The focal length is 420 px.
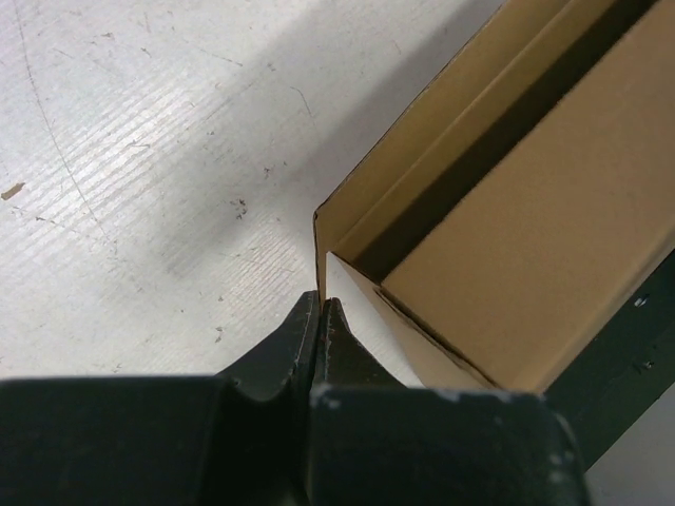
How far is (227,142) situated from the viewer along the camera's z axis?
0.232 metres

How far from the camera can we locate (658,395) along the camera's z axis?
423mm

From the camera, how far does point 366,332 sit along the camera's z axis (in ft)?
0.955

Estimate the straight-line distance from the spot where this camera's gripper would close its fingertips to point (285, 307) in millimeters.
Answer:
122

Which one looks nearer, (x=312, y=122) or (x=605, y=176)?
(x=605, y=176)

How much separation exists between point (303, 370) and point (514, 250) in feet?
0.322

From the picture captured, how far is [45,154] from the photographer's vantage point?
0.674 feet

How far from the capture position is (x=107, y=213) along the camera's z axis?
0.220 meters

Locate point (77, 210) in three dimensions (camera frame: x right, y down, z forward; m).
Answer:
(-0.135, -0.025, 0.215)

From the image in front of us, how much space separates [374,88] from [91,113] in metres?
0.158

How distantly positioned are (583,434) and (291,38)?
1.411 feet

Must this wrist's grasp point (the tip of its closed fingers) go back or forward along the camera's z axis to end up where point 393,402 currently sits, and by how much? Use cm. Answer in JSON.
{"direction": "back", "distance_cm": 11.7}

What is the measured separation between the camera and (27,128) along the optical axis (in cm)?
20.0

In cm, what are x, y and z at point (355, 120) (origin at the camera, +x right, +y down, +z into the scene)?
(1.3, -8.4, 25.3)

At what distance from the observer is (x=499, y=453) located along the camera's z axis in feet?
0.097

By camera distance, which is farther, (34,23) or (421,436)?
(34,23)

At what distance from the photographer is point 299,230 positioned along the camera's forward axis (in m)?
0.258

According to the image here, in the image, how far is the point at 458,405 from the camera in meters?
0.032

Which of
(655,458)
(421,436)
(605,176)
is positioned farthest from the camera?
(655,458)

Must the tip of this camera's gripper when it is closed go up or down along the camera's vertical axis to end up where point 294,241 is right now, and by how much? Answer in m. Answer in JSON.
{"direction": "up", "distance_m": 0.027}

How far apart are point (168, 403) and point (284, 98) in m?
0.230

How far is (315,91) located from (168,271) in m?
0.135

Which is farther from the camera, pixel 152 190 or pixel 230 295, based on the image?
pixel 230 295

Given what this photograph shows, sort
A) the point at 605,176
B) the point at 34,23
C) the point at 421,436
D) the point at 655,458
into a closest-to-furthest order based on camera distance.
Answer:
the point at 421,436, the point at 605,176, the point at 34,23, the point at 655,458

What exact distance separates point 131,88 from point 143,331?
0.439 ft

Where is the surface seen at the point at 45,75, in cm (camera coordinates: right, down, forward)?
(-14.0, -8.8, 19.8)

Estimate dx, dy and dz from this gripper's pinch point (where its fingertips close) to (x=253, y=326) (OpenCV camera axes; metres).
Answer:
(-0.047, 0.026, 0.113)
